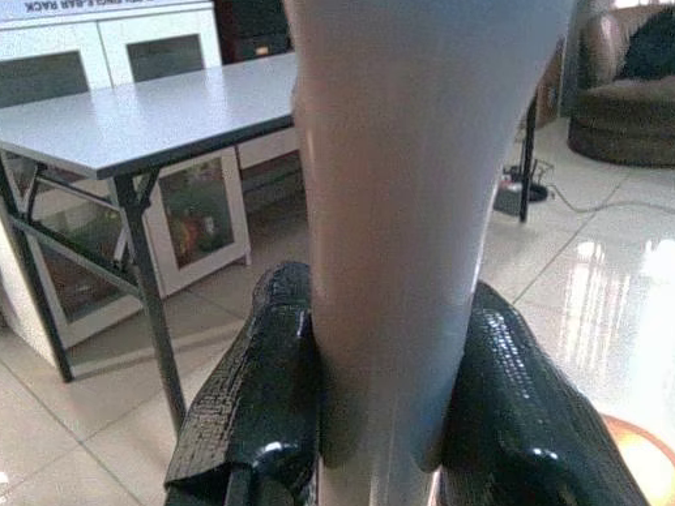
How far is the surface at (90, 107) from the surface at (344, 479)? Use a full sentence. The straight-line distance between the surface at (90, 107) and the surface at (344, 479) is 1046 mm.
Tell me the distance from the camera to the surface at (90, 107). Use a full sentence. From the lens, the surface at (90, 107) is about 972 mm away.
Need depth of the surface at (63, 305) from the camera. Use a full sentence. The distance from the camera to the surface at (63, 305) is 1241 mm.
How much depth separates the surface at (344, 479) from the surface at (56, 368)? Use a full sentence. The depth of the surface at (56, 368) exceeds that of the surface at (344, 479) by 1141 mm.
